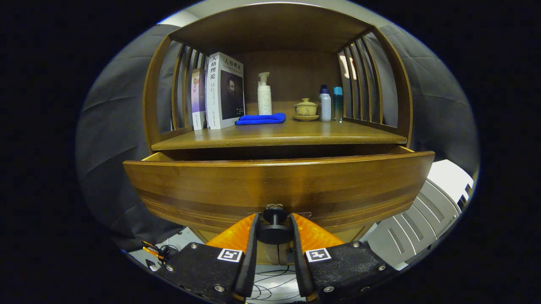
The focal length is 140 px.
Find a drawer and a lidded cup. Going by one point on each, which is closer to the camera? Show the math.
Drawer: at (279, 190), depth ≈ 13.1 cm
Lidded cup: at (306, 109), depth ≈ 39.0 cm
Comparison: 13.1 < 39.0
Closer to the camera: drawer
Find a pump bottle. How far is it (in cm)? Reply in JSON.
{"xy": [264, 95], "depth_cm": 40.0}
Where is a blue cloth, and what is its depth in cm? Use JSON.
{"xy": [261, 119], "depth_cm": 38.2}
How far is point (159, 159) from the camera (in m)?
0.217
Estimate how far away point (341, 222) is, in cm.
15.0
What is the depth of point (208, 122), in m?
0.340
